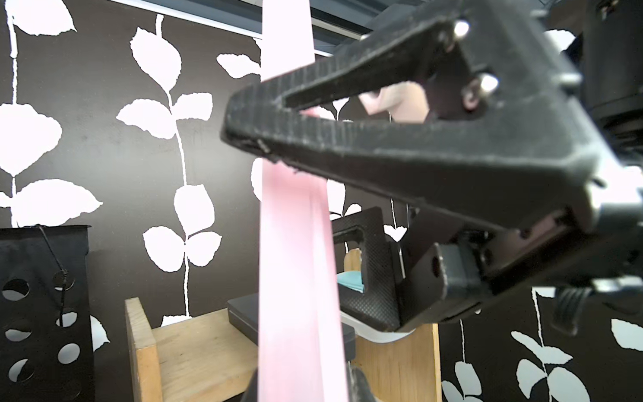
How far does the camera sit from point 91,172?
1.562 feet

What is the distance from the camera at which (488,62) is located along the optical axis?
69mm

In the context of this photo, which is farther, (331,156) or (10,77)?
(10,77)

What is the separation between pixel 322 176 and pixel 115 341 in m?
0.59

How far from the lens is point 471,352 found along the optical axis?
0.83 m

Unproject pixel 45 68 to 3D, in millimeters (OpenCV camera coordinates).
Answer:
(-428, -190, 450)

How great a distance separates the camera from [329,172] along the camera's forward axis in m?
0.07

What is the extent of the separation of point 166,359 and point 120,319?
26.2 centimetres

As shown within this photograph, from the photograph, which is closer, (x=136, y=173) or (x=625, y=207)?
(x=625, y=207)

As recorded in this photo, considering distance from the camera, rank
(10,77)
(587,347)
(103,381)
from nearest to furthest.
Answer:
1. (10,77)
2. (103,381)
3. (587,347)

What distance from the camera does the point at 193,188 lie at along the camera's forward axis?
1.872 ft

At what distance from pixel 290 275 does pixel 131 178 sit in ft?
1.80

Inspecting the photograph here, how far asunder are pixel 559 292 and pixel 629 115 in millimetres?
74

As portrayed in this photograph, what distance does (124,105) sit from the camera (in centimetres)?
51.0

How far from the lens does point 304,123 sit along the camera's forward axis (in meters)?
0.07

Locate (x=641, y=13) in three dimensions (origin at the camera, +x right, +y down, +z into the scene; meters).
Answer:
(0.124, -0.068, 0.119)

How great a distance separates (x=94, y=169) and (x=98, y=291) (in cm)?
19.0

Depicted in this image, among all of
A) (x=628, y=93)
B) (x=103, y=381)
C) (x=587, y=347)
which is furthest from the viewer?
(x=587, y=347)

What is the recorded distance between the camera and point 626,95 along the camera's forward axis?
0.398 ft

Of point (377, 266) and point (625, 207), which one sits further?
point (377, 266)

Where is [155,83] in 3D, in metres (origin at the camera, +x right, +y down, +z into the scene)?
(-0.307, -0.202, 0.542)

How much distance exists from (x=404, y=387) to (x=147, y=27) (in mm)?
757

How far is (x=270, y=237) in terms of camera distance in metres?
0.08
